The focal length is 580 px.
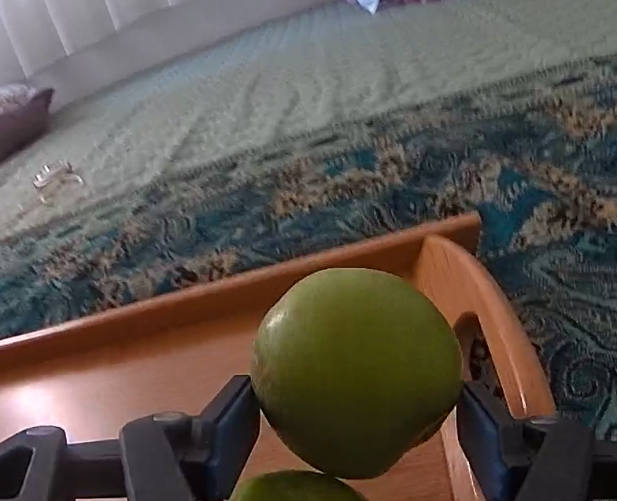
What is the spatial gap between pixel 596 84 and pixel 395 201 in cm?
22.9

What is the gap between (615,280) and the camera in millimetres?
241

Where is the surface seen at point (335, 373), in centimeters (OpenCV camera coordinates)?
(0.5, 2.5, 11.7)

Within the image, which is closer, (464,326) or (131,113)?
(464,326)

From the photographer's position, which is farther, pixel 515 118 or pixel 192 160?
pixel 192 160

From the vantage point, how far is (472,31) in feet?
2.450

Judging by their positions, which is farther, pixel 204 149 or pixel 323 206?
pixel 204 149

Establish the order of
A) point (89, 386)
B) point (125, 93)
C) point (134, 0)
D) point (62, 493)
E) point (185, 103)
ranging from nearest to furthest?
point (62, 493) < point (89, 386) < point (185, 103) < point (125, 93) < point (134, 0)

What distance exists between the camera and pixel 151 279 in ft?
1.300

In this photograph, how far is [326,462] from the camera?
12.2cm

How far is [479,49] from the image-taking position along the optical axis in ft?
2.153

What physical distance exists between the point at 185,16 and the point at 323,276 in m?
1.560

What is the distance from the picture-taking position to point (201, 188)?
530 mm

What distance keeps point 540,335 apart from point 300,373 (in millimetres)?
151

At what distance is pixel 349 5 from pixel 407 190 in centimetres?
111.2

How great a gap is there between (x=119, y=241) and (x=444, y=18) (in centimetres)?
66.8

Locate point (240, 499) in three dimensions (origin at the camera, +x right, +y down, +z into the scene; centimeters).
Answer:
(-1.6, 5.7, 12.5)

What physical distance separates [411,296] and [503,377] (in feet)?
0.234

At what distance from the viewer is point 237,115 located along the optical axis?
29.39 inches

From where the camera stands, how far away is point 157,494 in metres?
0.072

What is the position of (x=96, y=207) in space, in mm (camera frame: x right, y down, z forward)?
(-224, -45, 593)

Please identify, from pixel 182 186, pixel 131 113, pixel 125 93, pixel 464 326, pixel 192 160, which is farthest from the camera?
pixel 125 93

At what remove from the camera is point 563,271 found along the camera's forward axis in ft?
0.846
